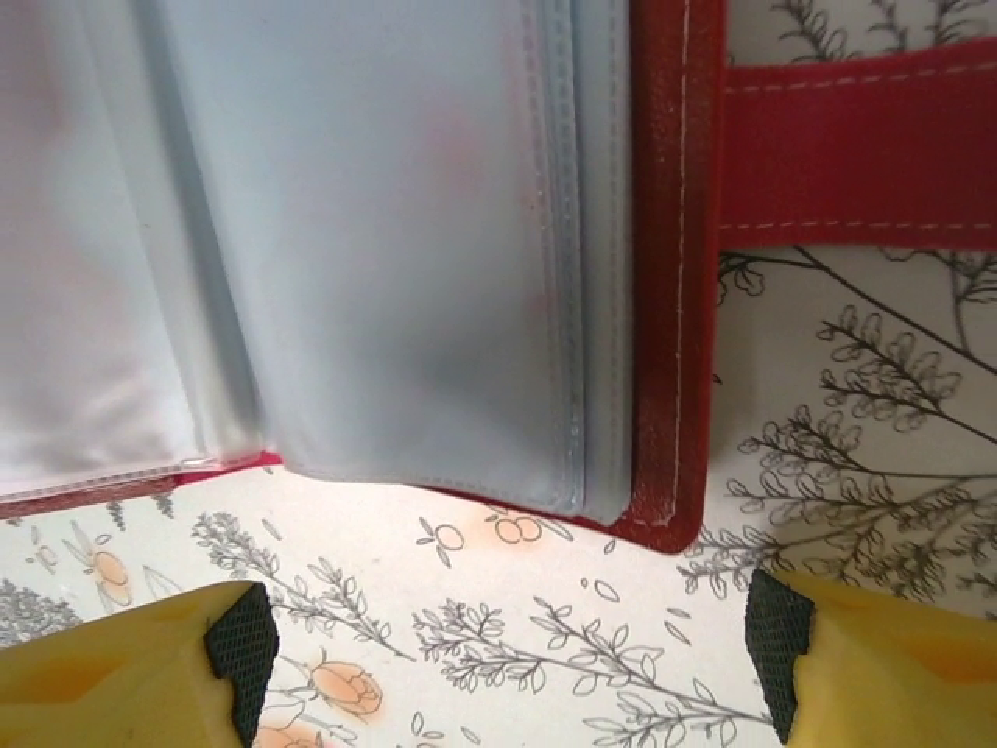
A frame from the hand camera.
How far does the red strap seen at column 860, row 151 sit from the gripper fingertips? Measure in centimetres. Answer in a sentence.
The separation between the fingertips and the red strap seen at column 860, row 151 measures 7.8 centimetres.

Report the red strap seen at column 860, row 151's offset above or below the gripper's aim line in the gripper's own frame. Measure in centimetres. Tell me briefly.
Move 6.5 centimetres up.

